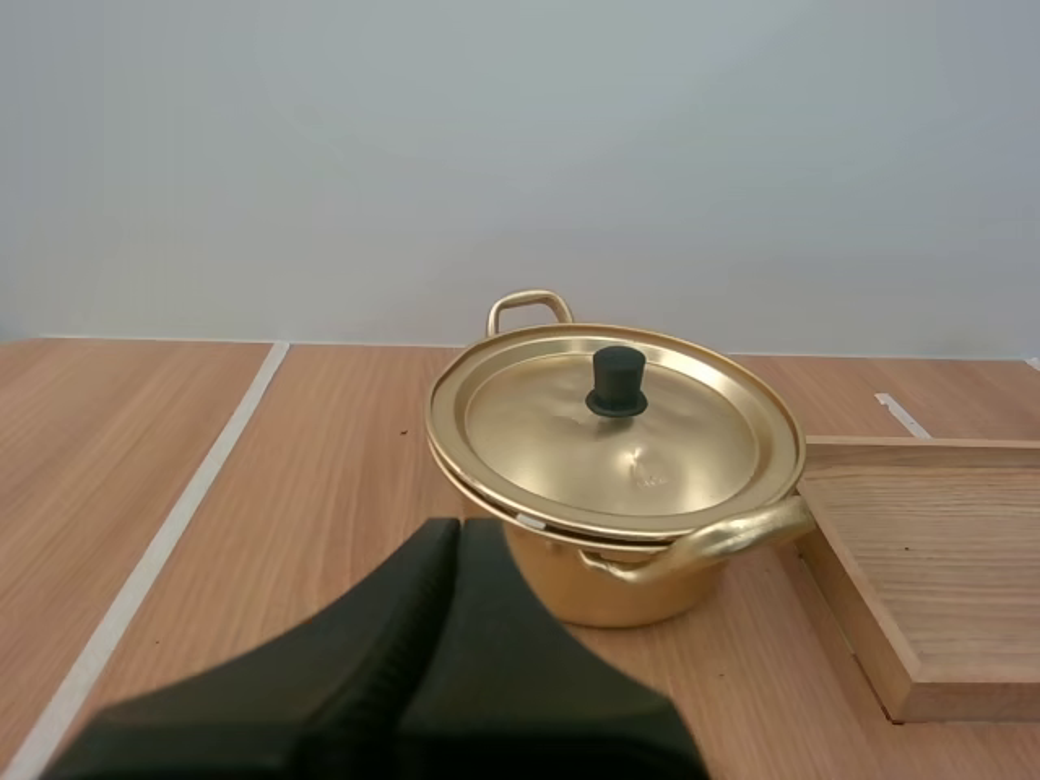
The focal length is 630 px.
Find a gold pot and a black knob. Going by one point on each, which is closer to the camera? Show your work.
Gold pot: pixel (626, 488), depth ~ 24.7 cm
Black knob: pixel (616, 379), depth ~ 27.5 cm
Compare the depths: 24.7 < 27.5
Closer: gold pot
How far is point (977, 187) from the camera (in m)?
0.447
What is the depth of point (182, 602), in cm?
27.4
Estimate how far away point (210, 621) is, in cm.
26.6
